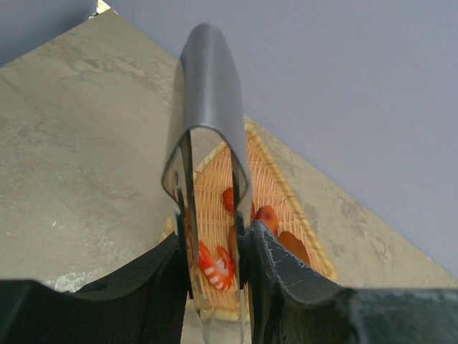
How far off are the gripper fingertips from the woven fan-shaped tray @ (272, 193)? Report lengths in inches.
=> 10.6 in away.
